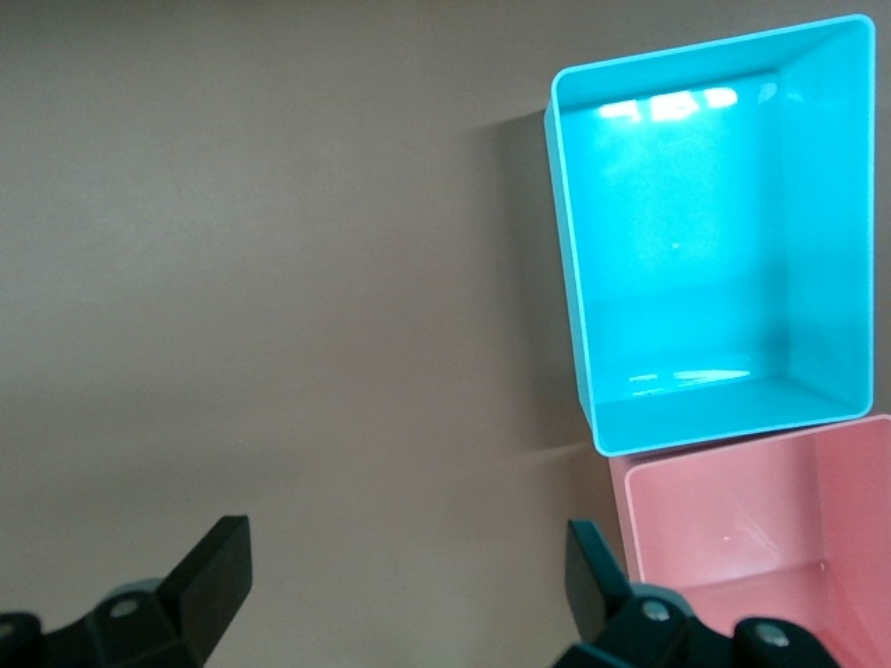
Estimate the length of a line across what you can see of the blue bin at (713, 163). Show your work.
True size ≈ 32.0 cm
Edges: (705, 43), (754, 432)
Apparent size = √((754 − 705)² + (432 − 43)²) = 392 px
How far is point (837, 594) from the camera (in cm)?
60.3
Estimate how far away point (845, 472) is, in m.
0.538
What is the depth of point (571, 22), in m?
0.486
